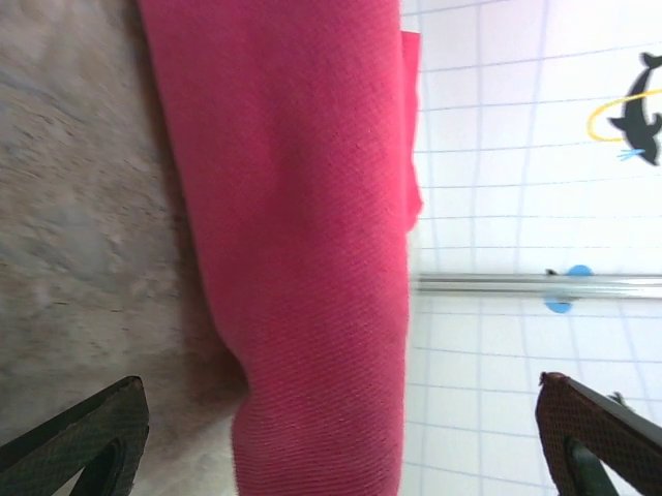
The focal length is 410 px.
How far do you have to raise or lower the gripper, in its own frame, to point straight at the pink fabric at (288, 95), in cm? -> 6.2 up
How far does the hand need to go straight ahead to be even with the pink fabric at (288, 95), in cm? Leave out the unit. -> 4.5
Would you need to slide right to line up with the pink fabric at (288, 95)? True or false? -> False
